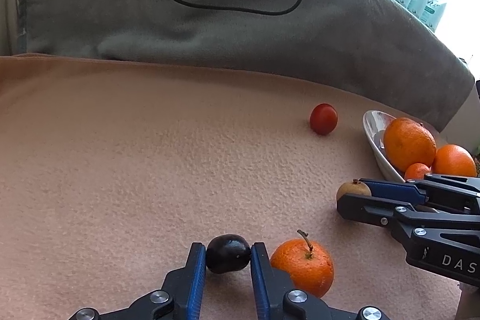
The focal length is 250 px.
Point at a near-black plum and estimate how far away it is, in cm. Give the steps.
Position in the image: (228, 254)
Edges: (224, 234), (231, 271)
Apparent size = sqrt((231 - 224)**2 + (271 - 234)**2) = 38 px
Physical size ~ 1.9 cm
Depth = focal length * physical size / apparent size = 250 * 1.9 / 38 = 12.5 cm
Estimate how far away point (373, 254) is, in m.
0.159
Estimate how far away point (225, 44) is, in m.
0.237
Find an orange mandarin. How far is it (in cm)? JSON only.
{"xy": [303, 268], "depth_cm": 11.0}
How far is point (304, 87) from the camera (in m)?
0.293
